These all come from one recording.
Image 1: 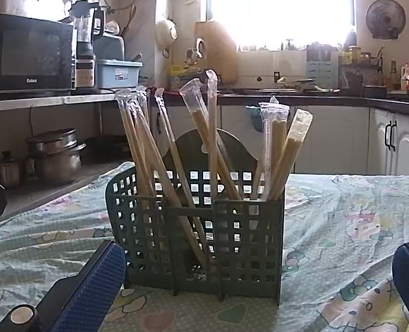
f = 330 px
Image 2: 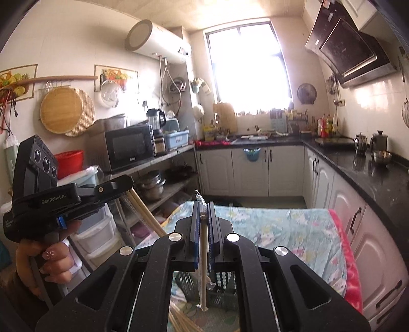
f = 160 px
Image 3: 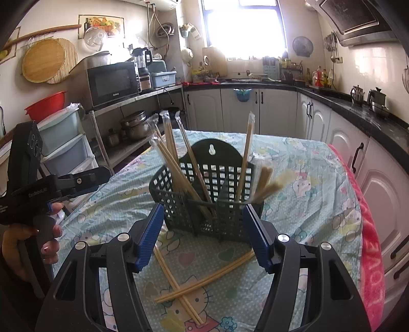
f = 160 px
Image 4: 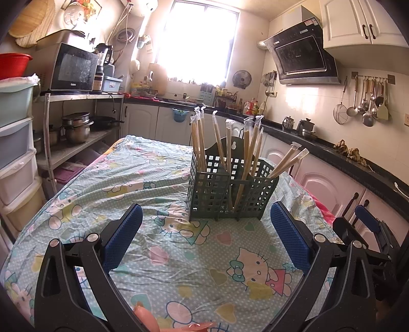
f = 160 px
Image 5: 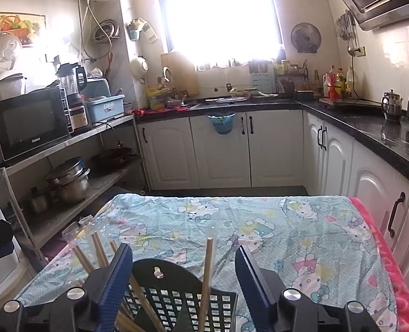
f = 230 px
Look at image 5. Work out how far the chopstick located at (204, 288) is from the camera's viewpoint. Around 8.4 inches
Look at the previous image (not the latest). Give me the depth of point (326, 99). Around 38.6 inches
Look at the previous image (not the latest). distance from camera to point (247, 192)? Around 11.8 inches
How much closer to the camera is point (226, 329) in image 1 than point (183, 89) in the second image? 65.3 inches
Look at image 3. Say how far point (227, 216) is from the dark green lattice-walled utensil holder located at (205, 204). Around 1.5 inches
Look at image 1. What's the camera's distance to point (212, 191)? Around 12.5 inches
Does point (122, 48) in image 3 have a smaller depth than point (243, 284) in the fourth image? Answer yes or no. No
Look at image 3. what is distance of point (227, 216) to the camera Around 8.6 inches
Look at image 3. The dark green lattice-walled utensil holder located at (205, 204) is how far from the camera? Around 8.6 inches
